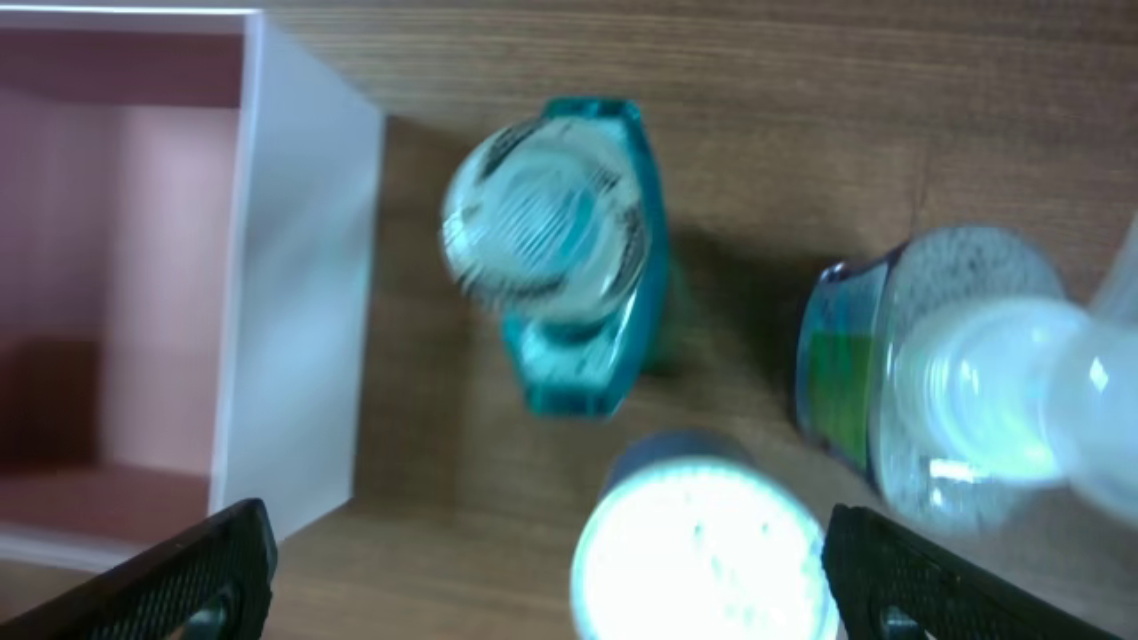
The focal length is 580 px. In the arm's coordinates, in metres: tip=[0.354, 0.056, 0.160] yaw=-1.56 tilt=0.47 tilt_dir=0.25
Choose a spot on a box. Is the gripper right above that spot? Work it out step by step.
Box: at (191, 143)
Where the gripper would land: (609, 405)
Error right in the picture ≈ -0.214 m
Error up in the picture ≈ 0.129 m
Picture right, in the arm's axes = (cos(yaw), sin(yaw)) = (cos(-1.56), sin(-1.56)) = (0.011, -1.000)
Picture up, in the arm's axes = (-sin(yaw), cos(yaw)) = (1.000, 0.011)
Move = error right * picture right + error up * picture up = -0.214 * (0.011, -1.000) + 0.129 * (1.000, 0.011) = (0.127, 0.215) m
Target = tip + move = (0.354, 0.056) + (0.127, 0.215) = (0.481, 0.271) m
Length of the move = sqrt(0.127^2 + 0.215^2) = 0.250 m
Lined up (within 0.02 m)? 0.250 >= 0.02, so no
